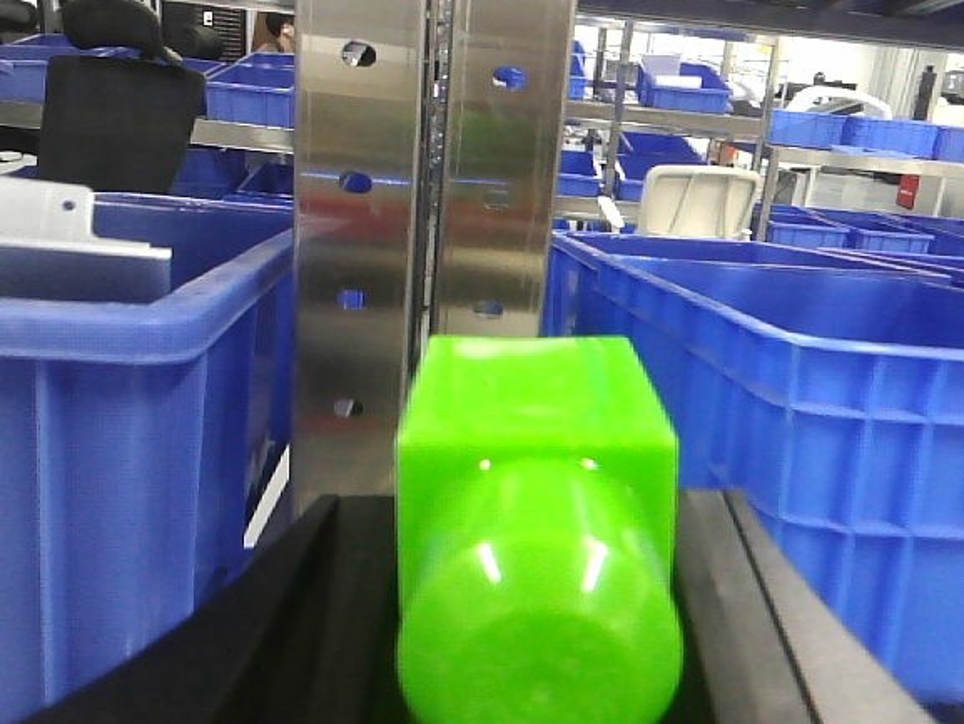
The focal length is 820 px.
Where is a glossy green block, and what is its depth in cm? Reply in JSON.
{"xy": [540, 642], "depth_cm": 7.7}
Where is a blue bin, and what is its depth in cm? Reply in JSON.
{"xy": [886, 412], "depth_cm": 33.7}
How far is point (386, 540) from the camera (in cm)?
10.2
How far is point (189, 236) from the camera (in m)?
0.66
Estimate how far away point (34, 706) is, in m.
0.28
